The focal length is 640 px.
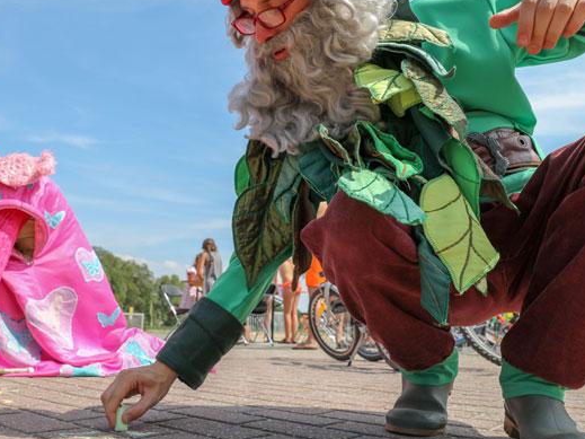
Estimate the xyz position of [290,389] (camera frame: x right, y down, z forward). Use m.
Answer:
(-0.01, 0.90, 3.38)

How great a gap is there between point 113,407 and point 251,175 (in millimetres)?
815

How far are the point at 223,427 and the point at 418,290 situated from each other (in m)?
0.77

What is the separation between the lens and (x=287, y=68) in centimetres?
190

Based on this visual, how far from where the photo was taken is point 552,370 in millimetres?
1539

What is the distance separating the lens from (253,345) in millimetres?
9233

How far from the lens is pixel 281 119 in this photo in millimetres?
1913

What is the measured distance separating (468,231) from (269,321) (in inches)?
348

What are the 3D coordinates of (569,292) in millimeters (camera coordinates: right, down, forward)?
(648, 172, 1531)

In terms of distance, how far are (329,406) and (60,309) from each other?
2.02 metres

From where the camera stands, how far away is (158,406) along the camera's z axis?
7.95ft

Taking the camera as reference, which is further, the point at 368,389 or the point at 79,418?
the point at 368,389

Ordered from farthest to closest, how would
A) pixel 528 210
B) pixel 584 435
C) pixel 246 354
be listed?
pixel 246 354 > pixel 528 210 > pixel 584 435

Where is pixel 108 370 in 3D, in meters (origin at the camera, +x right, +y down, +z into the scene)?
(-1.09, 0.89, 3.71)

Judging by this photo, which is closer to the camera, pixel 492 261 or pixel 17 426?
pixel 492 261

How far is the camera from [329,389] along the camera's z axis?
11.4 ft

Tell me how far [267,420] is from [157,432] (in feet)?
1.52

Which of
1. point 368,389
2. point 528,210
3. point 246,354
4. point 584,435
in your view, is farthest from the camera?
point 246,354

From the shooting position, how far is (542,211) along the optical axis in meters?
1.81

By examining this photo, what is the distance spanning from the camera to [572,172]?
170cm

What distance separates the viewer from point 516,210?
5.60ft

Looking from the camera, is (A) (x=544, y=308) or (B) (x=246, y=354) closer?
(A) (x=544, y=308)

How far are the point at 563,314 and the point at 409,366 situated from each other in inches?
21.7
